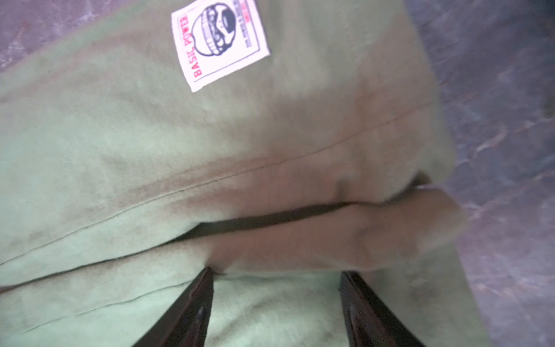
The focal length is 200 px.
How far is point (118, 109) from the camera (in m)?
0.096
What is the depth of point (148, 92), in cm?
9.6
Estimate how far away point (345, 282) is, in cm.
8.8
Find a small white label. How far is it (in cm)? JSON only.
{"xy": [218, 30], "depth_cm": 8.9}
